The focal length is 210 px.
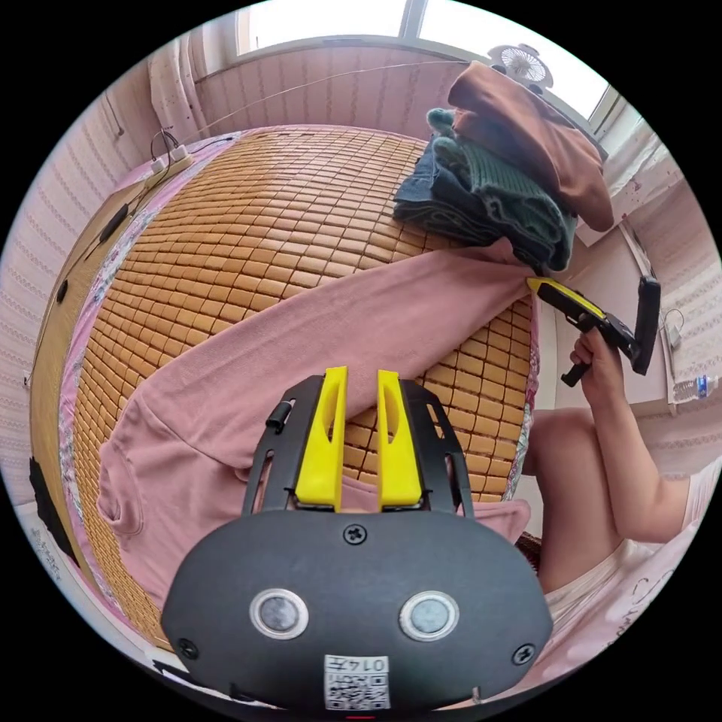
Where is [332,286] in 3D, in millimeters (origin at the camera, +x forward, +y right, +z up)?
(241, -37, 98)

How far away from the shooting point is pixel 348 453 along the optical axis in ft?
0.683

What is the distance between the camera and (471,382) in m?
0.234

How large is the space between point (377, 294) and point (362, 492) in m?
0.224

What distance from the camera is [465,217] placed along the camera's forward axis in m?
0.220

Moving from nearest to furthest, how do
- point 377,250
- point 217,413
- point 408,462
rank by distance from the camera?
1. point 408,462
2. point 217,413
3. point 377,250

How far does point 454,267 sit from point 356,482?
30.3 cm

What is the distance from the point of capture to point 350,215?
0.906ft

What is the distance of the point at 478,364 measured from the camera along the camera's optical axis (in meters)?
0.240

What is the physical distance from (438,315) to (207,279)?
0.323m

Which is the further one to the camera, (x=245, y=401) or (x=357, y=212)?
(x=357, y=212)

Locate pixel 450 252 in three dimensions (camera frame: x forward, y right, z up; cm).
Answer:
(26.9, 13.0, 17.1)

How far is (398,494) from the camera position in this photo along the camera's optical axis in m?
0.061

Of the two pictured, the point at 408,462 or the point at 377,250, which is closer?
the point at 408,462

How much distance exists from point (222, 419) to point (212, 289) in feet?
0.590

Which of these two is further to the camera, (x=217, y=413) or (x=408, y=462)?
(x=217, y=413)

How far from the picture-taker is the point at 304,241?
262mm

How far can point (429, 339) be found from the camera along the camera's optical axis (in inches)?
9.40

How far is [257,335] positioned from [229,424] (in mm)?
104

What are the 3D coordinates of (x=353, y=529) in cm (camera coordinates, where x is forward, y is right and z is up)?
(4.7, -0.2, -4.3)

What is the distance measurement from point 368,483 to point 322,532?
6.89 inches

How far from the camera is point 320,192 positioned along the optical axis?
0.287 m

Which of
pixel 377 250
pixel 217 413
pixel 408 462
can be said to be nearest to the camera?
pixel 408 462
